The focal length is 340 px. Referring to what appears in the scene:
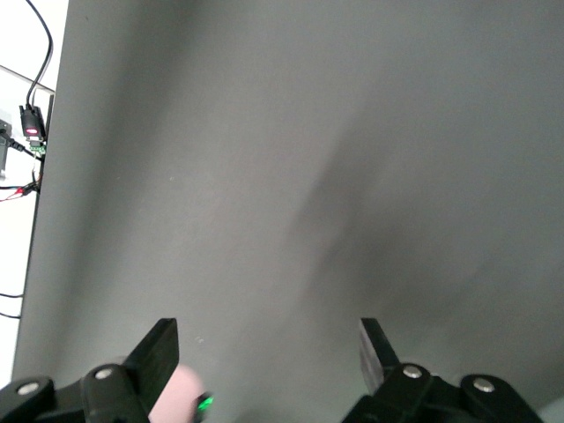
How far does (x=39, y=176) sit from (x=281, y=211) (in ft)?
1.593

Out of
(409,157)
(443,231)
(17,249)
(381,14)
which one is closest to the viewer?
(381,14)

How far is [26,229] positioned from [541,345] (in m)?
1.083

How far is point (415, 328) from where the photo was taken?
0.696 m

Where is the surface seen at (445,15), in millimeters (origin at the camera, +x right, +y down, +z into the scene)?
(231, -284, 485)

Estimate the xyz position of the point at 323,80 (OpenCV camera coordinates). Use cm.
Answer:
(6.3, -20.9, 53.8)

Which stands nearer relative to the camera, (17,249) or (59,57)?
(59,57)

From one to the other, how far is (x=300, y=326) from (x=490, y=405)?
2.199ft

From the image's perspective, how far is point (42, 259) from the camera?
74.5 centimetres

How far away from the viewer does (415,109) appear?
0.540 m

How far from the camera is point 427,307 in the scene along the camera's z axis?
67.6 cm

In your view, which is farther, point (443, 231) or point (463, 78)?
point (443, 231)

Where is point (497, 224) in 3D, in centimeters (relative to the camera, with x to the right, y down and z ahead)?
(37.1, 2.0, 58.9)

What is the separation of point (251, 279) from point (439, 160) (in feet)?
1.366

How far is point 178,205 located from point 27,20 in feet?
1.254

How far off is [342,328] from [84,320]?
1.984 feet

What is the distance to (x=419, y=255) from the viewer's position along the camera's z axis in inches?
25.05

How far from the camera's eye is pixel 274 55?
532 mm

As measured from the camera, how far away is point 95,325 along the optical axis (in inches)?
31.72

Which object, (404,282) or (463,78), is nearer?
(463,78)

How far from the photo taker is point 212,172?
0.617 m

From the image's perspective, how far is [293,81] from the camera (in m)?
0.544

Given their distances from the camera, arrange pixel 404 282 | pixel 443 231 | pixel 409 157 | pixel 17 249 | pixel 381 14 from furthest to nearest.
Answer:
pixel 17 249 > pixel 404 282 > pixel 443 231 > pixel 409 157 > pixel 381 14
